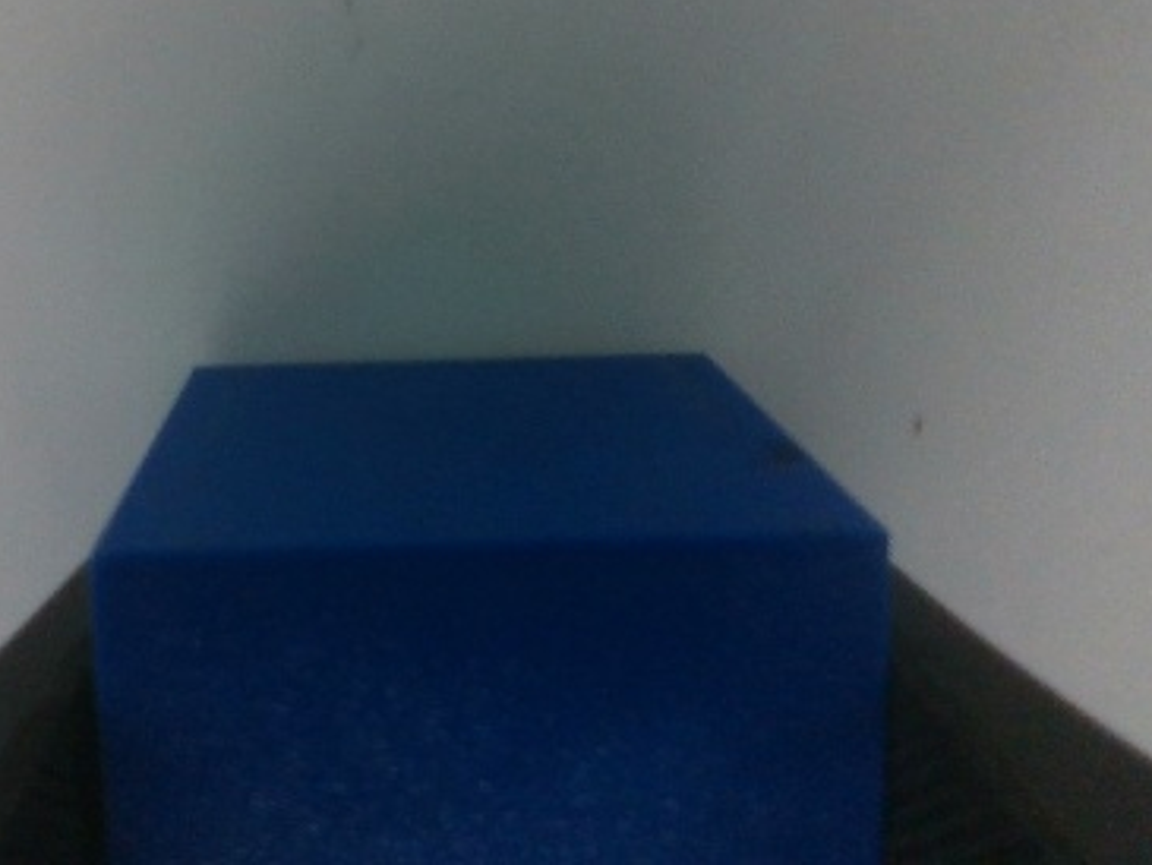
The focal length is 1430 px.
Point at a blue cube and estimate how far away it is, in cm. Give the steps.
Location: (490, 585)
Opposite edges: (96, 610), (885, 610)
Size in the image = 885 - 96 = 789 px
Physical size ~ 5.5 cm
Depth = focal length * physical size / size in the image = 1430 * 5.5 / 789 = 10.0 cm
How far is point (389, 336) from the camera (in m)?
0.152
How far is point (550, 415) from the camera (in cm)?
13.1
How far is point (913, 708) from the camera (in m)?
0.092
